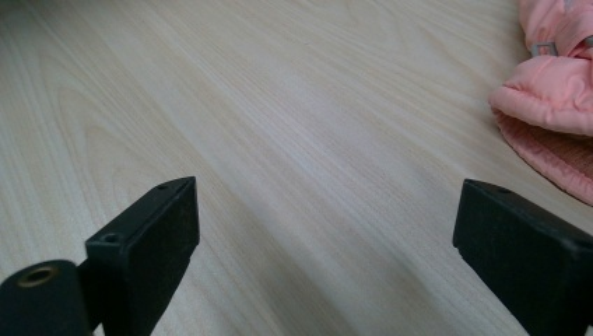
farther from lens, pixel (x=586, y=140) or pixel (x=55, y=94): pixel (x=55, y=94)
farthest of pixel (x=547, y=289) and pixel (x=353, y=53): pixel (x=353, y=53)
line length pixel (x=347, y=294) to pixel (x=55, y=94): 20.2 centimeters
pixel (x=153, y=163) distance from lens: 15.4 centimeters
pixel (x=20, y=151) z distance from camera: 16.5 centimeters
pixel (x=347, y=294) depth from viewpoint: 11.8 centimeters
